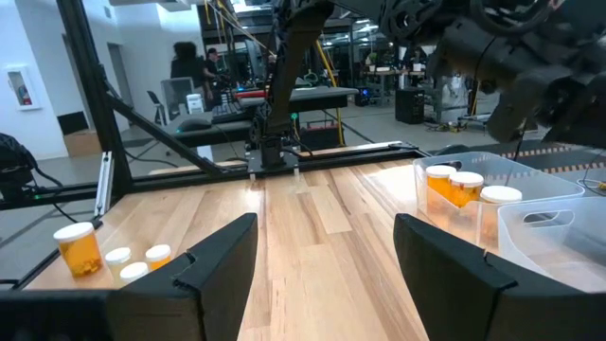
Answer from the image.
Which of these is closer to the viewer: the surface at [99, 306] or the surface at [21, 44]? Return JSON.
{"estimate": "surface at [99, 306]"}
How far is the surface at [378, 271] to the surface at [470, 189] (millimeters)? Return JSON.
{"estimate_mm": 194}
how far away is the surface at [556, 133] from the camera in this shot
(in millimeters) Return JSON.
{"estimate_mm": 233}
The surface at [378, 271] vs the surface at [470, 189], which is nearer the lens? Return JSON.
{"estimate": "surface at [378, 271]"}
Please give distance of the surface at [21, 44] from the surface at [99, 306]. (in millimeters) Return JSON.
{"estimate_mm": 5345}
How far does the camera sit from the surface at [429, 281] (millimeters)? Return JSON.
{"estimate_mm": 83}
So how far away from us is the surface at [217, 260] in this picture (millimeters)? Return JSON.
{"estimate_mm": 68}
